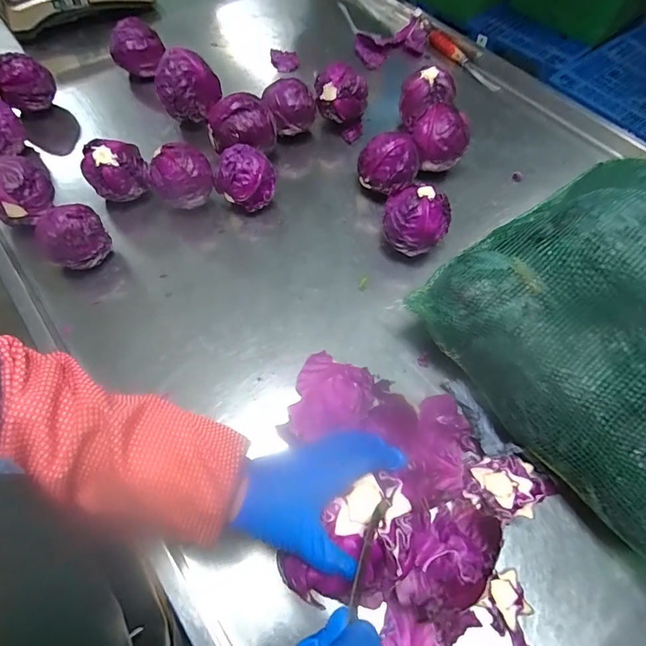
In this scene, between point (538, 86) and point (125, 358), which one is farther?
point (538, 86)

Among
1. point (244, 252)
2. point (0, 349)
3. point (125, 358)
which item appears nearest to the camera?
point (0, 349)

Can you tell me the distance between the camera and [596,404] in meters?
0.439

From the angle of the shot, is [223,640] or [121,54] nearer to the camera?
[223,640]

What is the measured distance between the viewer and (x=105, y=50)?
1018 millimetres

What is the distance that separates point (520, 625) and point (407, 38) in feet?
3.792

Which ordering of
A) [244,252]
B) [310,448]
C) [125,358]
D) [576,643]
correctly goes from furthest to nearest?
[244,252], [125,358], [576,643], [310,448]

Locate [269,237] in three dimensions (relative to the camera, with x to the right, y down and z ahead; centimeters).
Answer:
(-9.5, -15.2, 72.7)

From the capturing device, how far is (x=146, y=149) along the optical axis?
88.4 centimetres

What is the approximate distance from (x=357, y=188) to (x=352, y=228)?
9.3 cm

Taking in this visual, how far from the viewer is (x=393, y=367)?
598mm

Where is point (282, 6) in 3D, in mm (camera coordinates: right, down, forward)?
(-113, -889, 1148)

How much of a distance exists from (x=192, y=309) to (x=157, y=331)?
61mm

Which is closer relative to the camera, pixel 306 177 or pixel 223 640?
pixel 223 640

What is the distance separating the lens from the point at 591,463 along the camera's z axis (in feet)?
1.474

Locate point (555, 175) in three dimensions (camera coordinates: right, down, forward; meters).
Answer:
(0.456, -0.289, 0.800)

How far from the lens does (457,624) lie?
437 mm

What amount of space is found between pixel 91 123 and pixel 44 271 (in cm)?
34.6

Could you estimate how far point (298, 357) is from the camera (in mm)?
597

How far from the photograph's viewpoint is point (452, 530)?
0.434 meters

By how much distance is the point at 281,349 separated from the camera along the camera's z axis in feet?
1.982

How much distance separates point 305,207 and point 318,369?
1.106 feet

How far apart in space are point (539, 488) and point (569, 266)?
266mm
